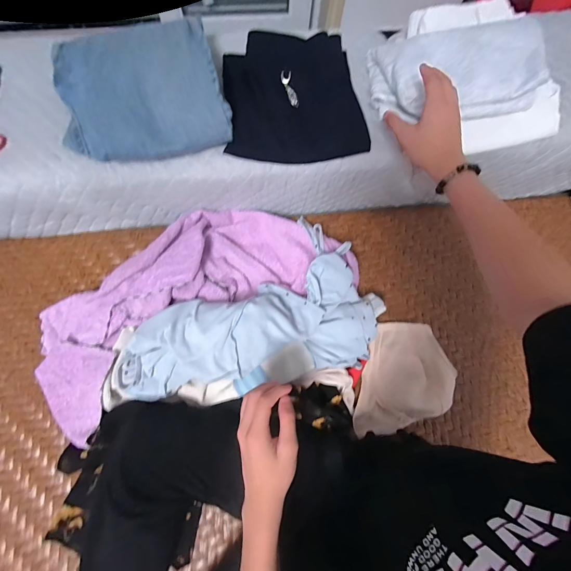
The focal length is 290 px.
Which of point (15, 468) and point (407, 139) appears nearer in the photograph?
point (407, 139)

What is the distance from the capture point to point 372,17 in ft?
3.99

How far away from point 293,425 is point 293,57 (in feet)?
1.87

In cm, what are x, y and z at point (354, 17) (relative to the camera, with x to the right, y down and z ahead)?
(29.2, -113.3, 123.7)

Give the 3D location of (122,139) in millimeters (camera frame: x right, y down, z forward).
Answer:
(-241, -216, 433)

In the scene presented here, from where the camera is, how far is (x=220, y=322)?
0.48 m

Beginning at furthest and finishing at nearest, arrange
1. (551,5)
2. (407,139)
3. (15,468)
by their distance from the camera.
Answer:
(551,5)
(15,468)
(407,139)

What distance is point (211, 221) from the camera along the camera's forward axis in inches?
23.46

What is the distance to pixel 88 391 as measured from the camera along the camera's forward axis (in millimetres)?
502

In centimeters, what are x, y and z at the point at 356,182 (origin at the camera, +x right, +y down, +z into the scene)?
(13.3, -19.4, 54.9)

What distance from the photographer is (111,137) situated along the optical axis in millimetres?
428

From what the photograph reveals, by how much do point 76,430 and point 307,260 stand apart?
0.50 m

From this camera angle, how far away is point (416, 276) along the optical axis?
62.3 cm

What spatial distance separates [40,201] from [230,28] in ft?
3.58

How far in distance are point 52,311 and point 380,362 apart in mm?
634

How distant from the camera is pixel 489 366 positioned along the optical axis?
58.2 cm

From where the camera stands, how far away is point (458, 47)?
0.48m

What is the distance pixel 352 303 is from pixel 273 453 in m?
0.29

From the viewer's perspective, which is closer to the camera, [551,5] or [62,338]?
[62,338]

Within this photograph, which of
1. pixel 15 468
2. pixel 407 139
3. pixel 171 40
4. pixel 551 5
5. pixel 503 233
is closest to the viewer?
pixel 503 233

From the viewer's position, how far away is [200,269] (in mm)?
552

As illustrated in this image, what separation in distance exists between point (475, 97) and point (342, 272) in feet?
1.15

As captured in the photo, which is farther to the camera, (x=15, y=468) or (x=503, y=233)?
(x=15, y=468)
